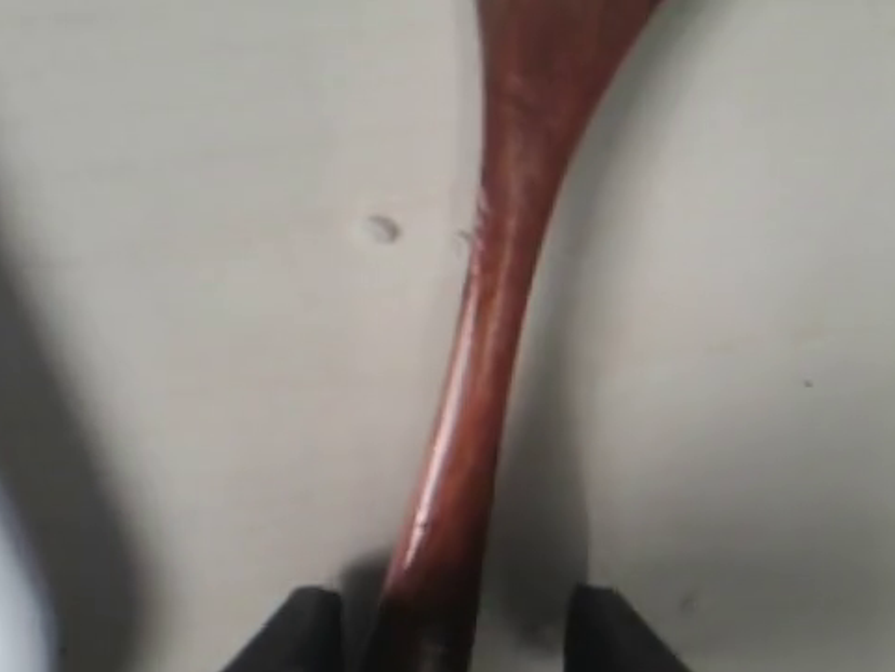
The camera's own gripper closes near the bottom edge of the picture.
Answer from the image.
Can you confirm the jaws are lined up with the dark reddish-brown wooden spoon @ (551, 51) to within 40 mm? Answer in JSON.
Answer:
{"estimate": false}
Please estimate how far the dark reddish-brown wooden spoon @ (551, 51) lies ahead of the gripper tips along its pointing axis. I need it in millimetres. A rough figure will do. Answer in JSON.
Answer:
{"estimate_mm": 5}
